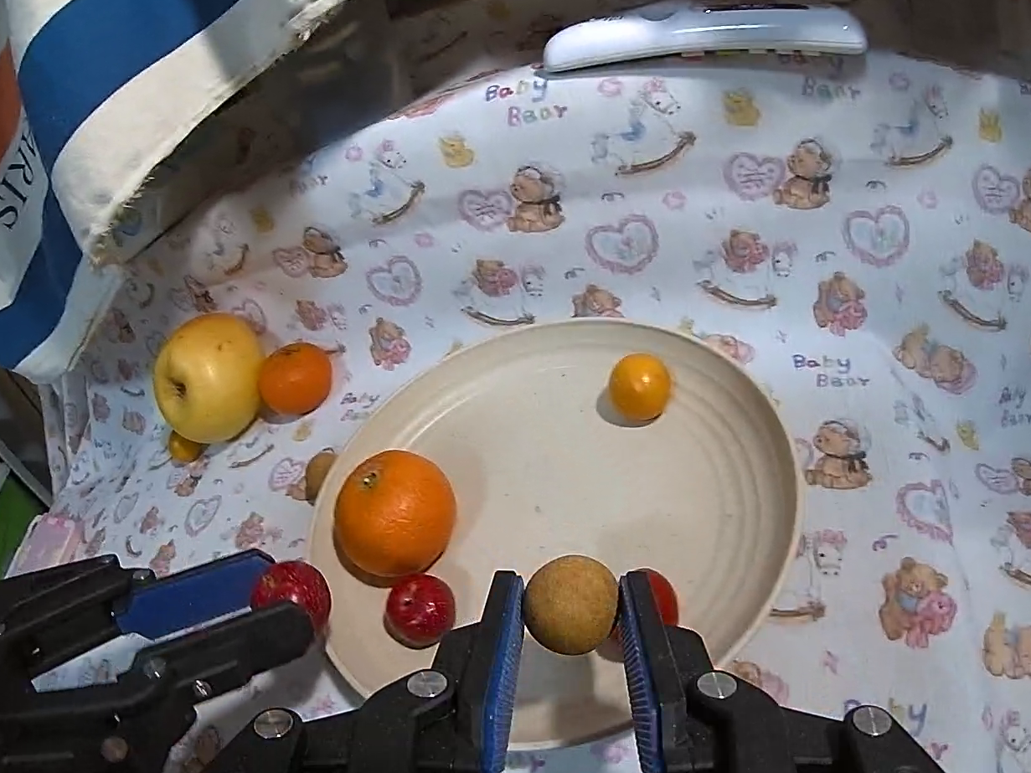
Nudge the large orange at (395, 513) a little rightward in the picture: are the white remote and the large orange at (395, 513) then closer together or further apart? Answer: closer together
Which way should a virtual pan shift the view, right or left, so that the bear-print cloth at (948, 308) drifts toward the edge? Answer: left
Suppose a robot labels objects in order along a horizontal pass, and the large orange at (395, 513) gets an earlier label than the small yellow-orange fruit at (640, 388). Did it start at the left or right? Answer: left
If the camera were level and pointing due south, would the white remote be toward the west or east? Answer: west
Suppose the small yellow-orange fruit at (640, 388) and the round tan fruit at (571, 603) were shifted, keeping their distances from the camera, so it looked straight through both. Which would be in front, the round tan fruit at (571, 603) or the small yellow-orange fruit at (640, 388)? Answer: the round tan fruit
